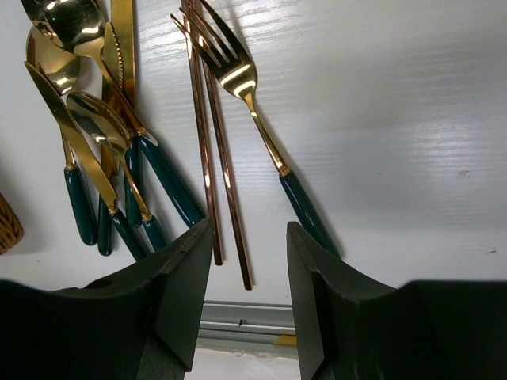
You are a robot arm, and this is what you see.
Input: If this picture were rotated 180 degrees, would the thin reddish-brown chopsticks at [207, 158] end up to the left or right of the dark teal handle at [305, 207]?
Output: right
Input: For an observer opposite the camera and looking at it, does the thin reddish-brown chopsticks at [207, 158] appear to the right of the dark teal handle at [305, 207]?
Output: yes
